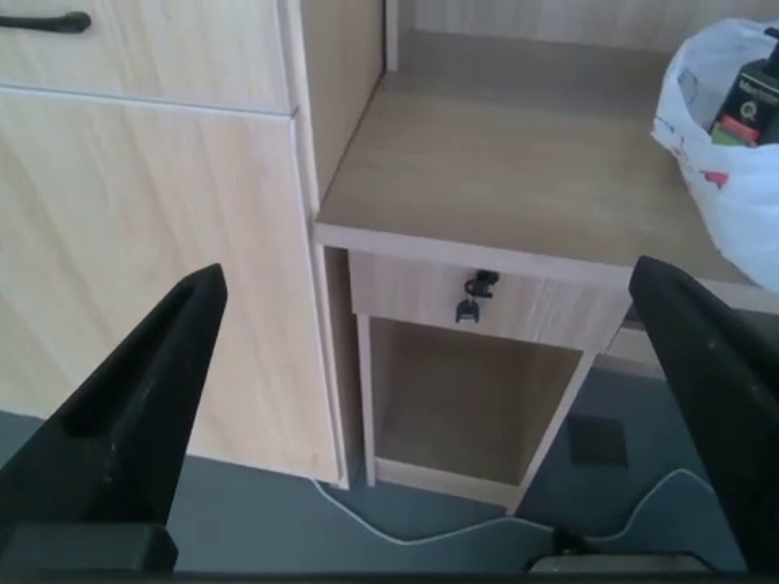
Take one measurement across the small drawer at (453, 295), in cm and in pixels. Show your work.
Physical span ≈ 28.7 cm
Edges: (352, 279), (621, 323)
Span in the image = √((621 - 352)² + (323 - 279)²) = 273 px
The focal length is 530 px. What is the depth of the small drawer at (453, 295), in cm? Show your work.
Distance = focal length × physical span / span in the image = 530 × 28.7 / 273 = 55.7 cm
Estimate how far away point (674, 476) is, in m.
1.049
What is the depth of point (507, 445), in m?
0.980
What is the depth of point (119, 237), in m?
0.579
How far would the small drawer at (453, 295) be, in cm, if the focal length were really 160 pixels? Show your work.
Distance = focal length × physical span / span in the image = 160 × 28.7 / 273 = 16.8 cm
